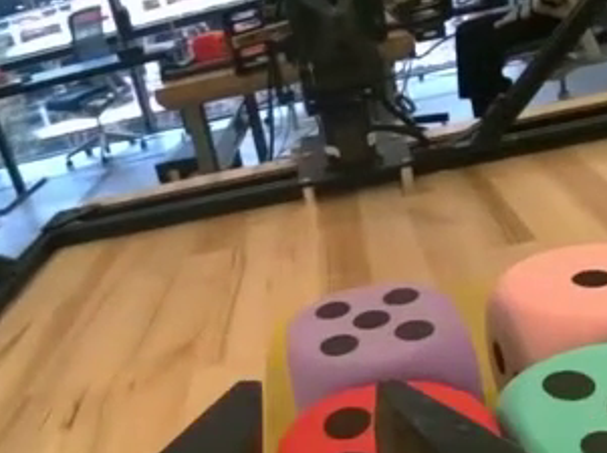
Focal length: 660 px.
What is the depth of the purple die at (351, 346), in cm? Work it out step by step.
True span ≈ 7.9 cm
Edges: (286, 351), (470, 338)
Apparent span = √((470 - 286)² + (351 - 338)²) = 184 px
Depth = focal length · true span / apparent span = 660 · 7.9 / 184 = 28.3 cm
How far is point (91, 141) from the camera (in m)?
4.720
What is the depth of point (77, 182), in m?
4.546
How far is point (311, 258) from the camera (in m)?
0.583
